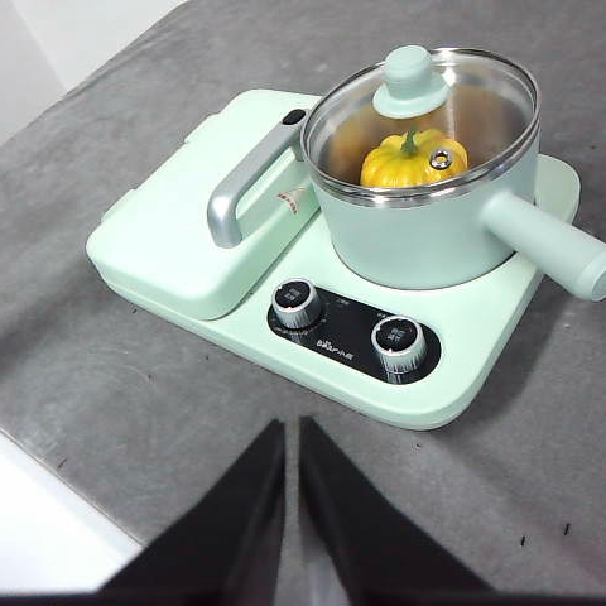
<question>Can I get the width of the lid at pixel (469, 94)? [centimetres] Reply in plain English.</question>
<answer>The width of the lid at pixel (469, 94) is 10.2 cm.</answer>
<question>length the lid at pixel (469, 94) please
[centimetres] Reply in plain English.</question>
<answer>The longest visible dimension of the lid at pixel (469, 94) is 15.7 cm.</answer>
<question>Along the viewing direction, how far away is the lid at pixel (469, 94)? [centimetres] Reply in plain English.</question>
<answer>From the viewpoint of this photo, the lid at pixel (469, 94) is 40.3 cm away.</answer>
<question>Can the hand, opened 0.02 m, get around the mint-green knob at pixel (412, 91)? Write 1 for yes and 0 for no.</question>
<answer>0</answer>
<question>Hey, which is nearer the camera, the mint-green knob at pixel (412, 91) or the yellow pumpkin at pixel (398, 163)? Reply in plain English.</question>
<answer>From the camera's viewpoint, the closer of the mint-green knob at pixel (412, 91) and the yellow pumpkin at pixel (398, 163) is the mint-green knob.</answer>
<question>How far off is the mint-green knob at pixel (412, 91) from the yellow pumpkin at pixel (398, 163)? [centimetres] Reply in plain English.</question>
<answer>The distance separating the yellow pumpkin at pixel (398, 163) and the mint-green knob at pixel (412, 91) is roughly 6.6 cm.</answer>
